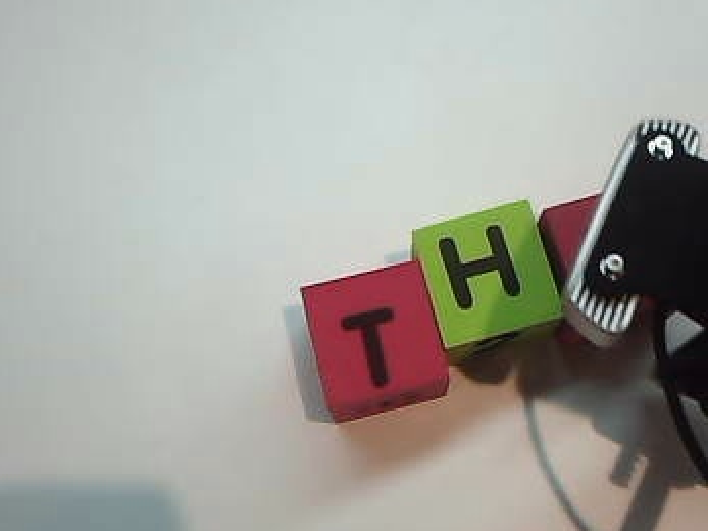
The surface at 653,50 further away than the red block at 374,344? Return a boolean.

True

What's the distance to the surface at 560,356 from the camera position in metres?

0.409 m

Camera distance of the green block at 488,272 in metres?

0.370 m

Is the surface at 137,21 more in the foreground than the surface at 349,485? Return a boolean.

False

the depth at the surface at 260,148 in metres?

0.445 m

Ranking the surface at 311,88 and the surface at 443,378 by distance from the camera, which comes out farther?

The surface at 311,88

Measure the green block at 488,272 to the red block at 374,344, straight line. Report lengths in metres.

0.054 m

